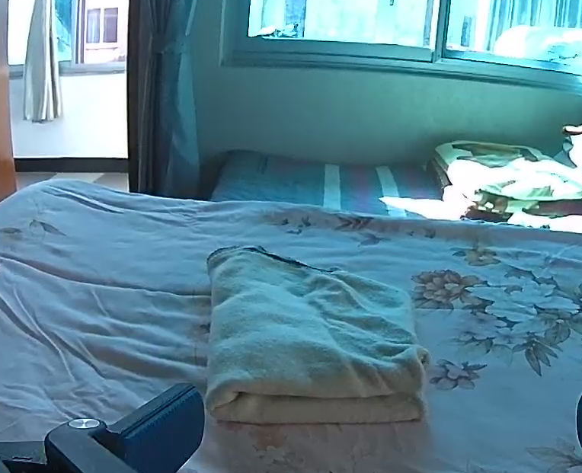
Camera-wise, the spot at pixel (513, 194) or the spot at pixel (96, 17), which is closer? the spot at pixel (513, 194)
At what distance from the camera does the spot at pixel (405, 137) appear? approximately 2.37 m
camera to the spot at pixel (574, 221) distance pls approximately 1.51 m
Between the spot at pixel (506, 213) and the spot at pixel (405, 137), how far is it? approximately 0.75 m
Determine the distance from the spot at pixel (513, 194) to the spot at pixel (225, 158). approximately 1.20 m
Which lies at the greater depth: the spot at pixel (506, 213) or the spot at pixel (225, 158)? the spot at pixel (225, 158)
